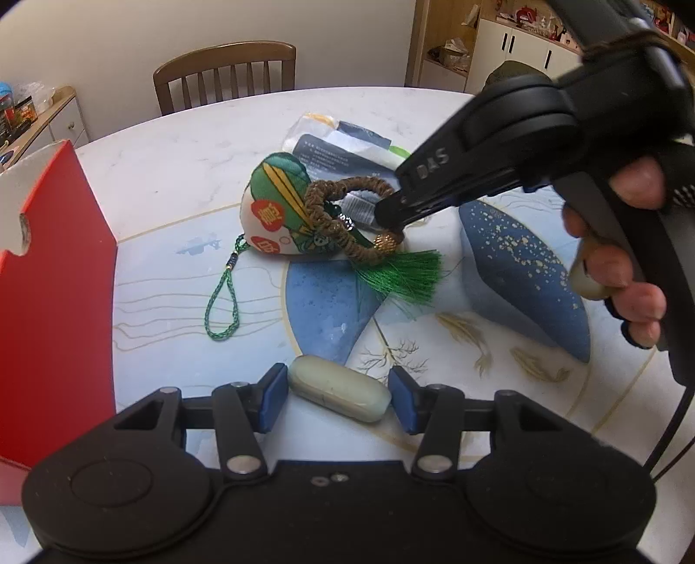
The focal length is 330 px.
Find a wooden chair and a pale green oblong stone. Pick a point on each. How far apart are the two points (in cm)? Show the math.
Wooden chair: at (226, 56), depth ≈ 72.8 cm
Pale green oblong stone: at (340, 394), depth ≈ 15.0 cm
Difference in the image plane ≈ 83.7 cm
Depth difference = 72.8 - 15.0 = 57.8 cm
Distance = √(difference in the image plane² + depth difference²) = √(83.7² + 57.8²) = 101.7 cm
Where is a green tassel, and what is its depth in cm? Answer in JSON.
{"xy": [406, 273], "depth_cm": 21.9}
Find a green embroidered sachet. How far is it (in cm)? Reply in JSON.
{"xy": [278, 208], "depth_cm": 18.9}
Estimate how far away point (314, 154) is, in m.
0.231
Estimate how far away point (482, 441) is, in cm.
15.2
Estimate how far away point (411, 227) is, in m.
0.253
